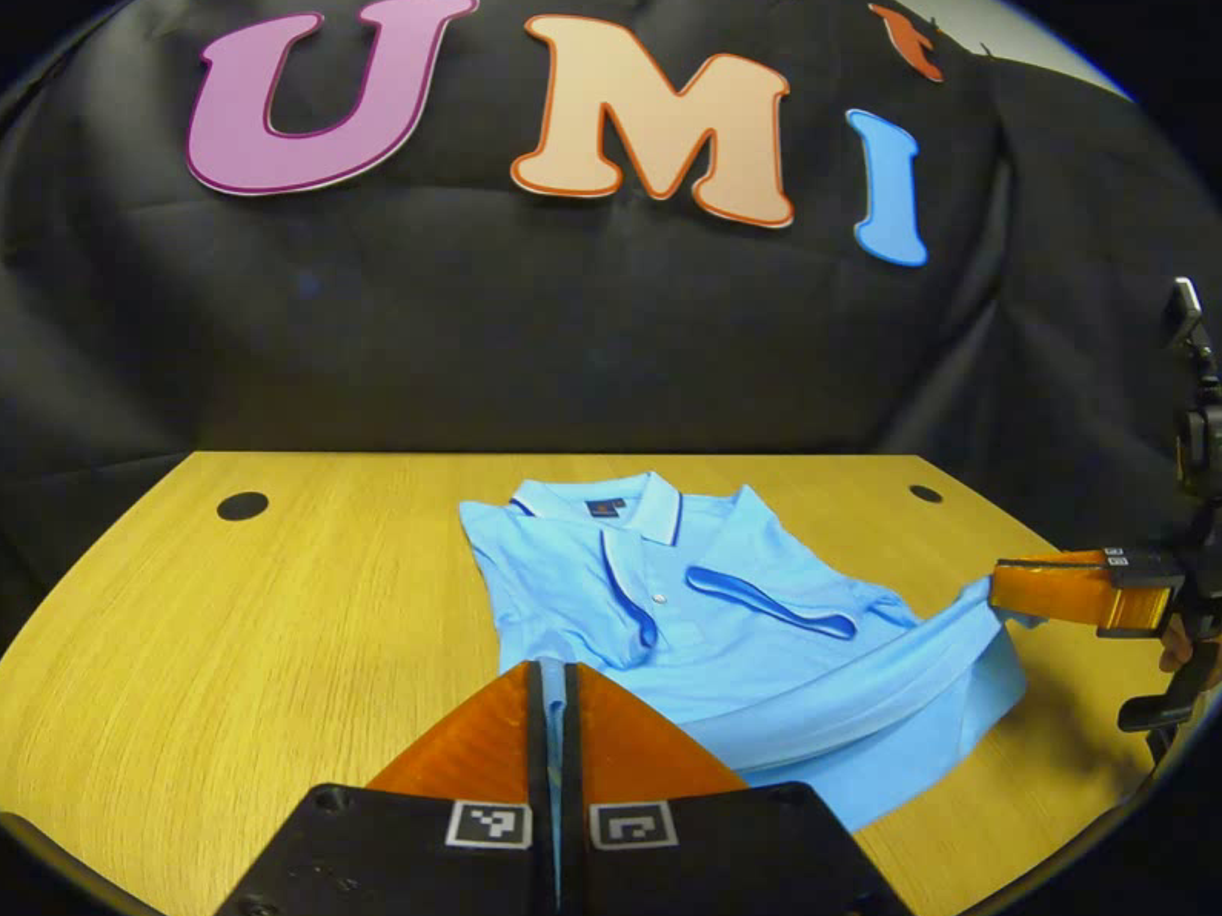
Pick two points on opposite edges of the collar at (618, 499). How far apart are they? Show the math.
True span ≈ 15.0 cm
Edges: (531, 481), (680, 513)
Span in the image = √((680 − 531)² + (513 − 481)²) = 152 px
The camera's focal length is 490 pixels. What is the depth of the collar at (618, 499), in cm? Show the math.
Depth = focal length × true span ÷ span in the image = 490 × 15.0 ÷ 152 = 48.4 cm
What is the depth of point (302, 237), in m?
0.377
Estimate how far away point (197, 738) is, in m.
0.173
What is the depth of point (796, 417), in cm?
60.1
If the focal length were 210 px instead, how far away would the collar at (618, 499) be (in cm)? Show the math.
Depth = focal length × true span ÷ span in the image = 210 × 15.0 ÷ 152 = 20.7 cm
